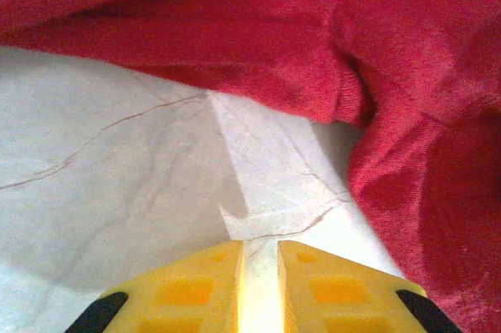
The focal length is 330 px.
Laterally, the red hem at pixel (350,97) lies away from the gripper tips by 2.5 cm right.
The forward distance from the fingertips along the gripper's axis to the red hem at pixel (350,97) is 1.8 cm.
